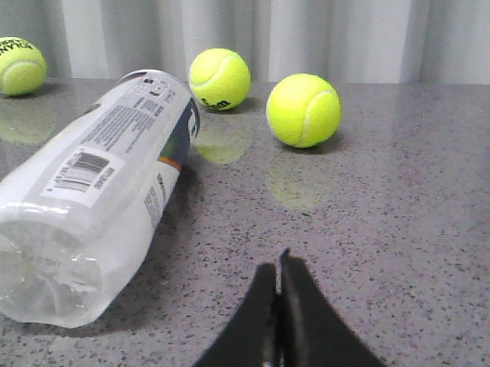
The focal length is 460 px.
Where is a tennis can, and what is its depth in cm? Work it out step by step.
Position in the image: (90, 195)
Edge pixels: (35, 152), (150, 246)
Span in the image = sqrt((150 - 35)^2 + (246 - 152)^2) = 149 px
Real span ≈ 7.1 cm
Distance = focal length * real span / span in the image = 460 * 7.1 / 149 = 21.9 cm
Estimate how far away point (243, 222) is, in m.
0.299
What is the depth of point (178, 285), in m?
0.240
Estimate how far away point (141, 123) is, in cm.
27.3
